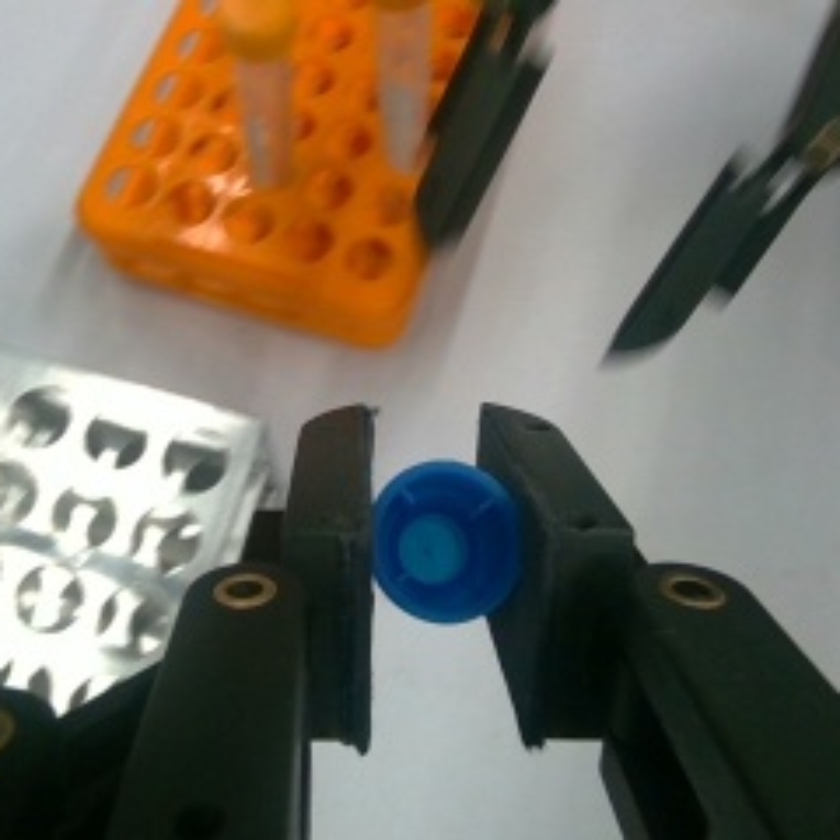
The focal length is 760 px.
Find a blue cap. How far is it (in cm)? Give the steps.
Location: (442, 509)
Edge pixels: (448, 463), (448, 621)
Span in the image = 621 - 463 = 158 px
Actual span: about 1.8 cm
Distance = focal length * actual span / span in the image = 760 * 1.8 / 158 = 8.7 cm
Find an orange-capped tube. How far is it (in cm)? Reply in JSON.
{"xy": [257, 61], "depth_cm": 20.1}
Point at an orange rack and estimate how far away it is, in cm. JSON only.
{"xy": [299, 253], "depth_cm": 27.1}
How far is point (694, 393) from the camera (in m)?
0.30
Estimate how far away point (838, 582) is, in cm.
28.0
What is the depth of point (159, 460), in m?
0.21
